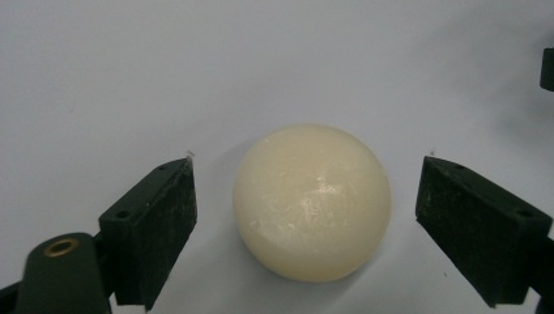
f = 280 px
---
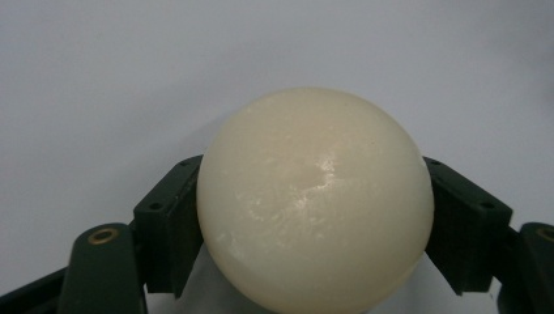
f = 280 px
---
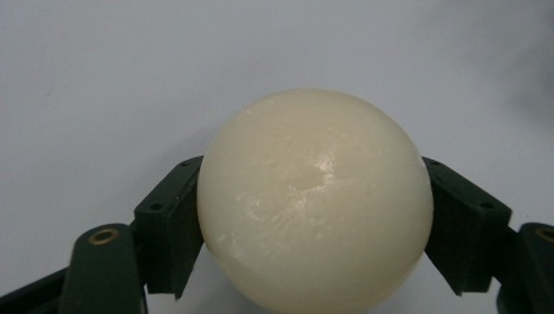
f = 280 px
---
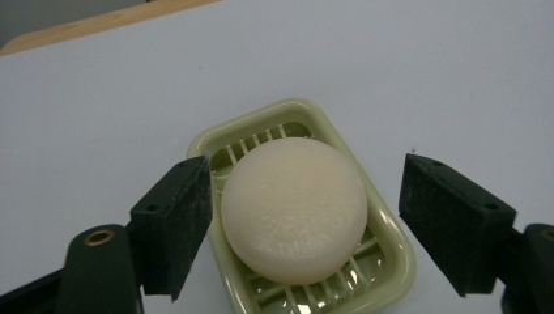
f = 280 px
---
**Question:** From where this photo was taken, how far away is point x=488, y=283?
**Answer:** about 70 mm

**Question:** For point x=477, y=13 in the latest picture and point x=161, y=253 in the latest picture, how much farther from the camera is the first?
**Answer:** about 184 mm

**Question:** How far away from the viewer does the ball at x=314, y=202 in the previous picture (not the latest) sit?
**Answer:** about 66 mm

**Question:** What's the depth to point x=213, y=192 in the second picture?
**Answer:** about 70 mm

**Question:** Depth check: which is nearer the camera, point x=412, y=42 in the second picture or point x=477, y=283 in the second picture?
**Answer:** point x=477, y=283 in the second picture

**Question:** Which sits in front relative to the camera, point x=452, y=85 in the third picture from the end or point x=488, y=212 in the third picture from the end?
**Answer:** point x=488, y=212 in the third picture from the end

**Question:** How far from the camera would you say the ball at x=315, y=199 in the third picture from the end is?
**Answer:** about 65 mm

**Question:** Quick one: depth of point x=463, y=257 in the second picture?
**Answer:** about 70 mm

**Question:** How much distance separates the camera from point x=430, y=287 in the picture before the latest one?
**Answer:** about 118 mm

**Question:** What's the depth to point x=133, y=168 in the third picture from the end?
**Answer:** about 110 mm

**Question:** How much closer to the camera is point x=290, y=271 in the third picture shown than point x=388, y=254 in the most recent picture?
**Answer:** 70 mm

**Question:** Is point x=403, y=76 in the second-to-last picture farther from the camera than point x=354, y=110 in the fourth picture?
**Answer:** no

